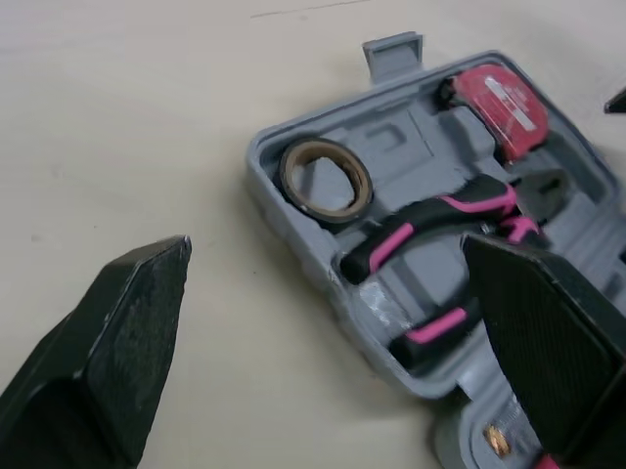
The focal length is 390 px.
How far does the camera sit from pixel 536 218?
7.50 inches

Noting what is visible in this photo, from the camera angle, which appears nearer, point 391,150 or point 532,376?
point 532,376

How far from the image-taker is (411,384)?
0.468ft

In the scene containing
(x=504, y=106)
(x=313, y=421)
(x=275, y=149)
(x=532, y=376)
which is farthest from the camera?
(x=504, y=106)

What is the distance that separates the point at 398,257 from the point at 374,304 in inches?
0.97

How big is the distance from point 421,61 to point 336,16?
0.188 ft

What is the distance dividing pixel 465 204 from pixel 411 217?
0.030 meters

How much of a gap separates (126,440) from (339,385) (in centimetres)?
9.0

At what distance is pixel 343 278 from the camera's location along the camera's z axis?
0.507 ft

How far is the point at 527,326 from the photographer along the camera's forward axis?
72mm

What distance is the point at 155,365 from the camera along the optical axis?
74mm

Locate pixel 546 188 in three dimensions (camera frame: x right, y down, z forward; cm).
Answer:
(12.3, -2.5, 20.2)

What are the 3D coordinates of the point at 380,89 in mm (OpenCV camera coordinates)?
(34, -74, 193)

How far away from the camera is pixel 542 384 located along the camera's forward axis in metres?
0.069

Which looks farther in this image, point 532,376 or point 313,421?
point 313,421

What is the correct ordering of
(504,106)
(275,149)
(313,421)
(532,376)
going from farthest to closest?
(504,106), (275,149), (313,421), (532,376)

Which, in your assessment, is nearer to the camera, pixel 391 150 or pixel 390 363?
pixel 390 363

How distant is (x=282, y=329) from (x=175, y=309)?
63 mm

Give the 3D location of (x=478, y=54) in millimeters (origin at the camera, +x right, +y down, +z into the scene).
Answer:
(99, -109, 228)

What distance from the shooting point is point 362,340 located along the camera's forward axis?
0.479 ft

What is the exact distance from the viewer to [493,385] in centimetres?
15.0

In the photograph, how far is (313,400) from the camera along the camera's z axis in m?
0.137

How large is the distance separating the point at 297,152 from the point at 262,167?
0.017 meters
